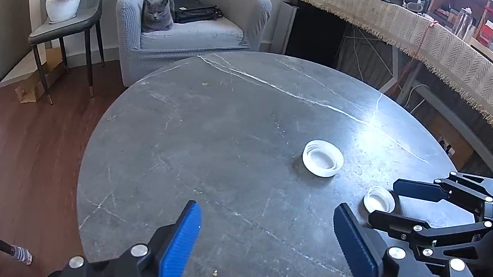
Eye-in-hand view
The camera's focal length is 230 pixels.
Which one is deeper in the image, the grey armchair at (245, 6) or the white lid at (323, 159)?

The grey armchair.

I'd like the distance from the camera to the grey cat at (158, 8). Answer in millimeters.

Roughly 739mm.

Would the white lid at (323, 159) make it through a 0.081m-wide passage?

Yes.

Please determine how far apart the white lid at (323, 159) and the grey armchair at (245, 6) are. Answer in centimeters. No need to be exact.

Roughly 101cm.

